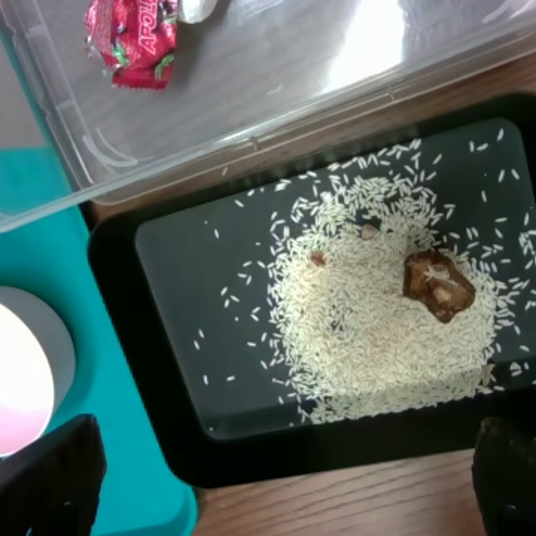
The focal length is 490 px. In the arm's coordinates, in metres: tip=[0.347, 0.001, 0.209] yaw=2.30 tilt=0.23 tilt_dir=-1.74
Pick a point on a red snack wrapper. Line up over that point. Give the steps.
Red snack wrapper: at (133, 24)
Where the gripper would land: (337, 238)
Offset right in the picture ~ -0.104 m
Offset up in the picture ~ 0.115 m
Picture right, in the arm's axes = (cos(yaw), sin(yaw)) = (cos(2.30), sin(2.30)) = (-0.666, 0.746)
Picture up, in the arm's axes = (-sin(yaw), cos(yaw)) = (-0.746, -0.666)
Move = offset right * picture right + offset up * picture up = -0.104 * (-0.666, 0.746) + 0.115 * (-0.746, -0.666) = (-0.017, -0.154) m
Target = tip + move = (0.347, 0.001) + (-0.017, -0.154) = (0.330, -0.153) m
Length of the move = sqrt((-0.017)**2 + (-0.154)**2) = 0.155 m
Already lined up (within 0.02 m)? 0.155 >= 0.02, so no
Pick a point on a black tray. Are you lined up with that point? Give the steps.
Black tray: at (163, 262)
Where the gripper would land: (337, 238)
Offset right in the picture ~ -0.116 m
Offset up in the picture ~ -0.021 m
Picture right, in the arm's axes = (cos(yaw), sin(yaw)) = (cos(2.30), sin(2.30)) = (-0.666, 0.746)
Picture up, in the arm's axes = (-sin(yaw), cos(yaw)) = (-0.746, -0.666)
Move = offset right * picture right + offset up * picture up = -0.116 * (-0.666, 0.746) + (-0.021) * (-0.746, -0.666) = (0.093, -0.073) m
Target = tip + move = (0.347, 0.001) + (0.093, -0.073) = (0.440, -0.072) m
Length of the move = sqrt(0.093**2 + (-0.073)**2) = 0.118 m
Lined up (within 0.02 m)? 0.118 >= 0.02, so no
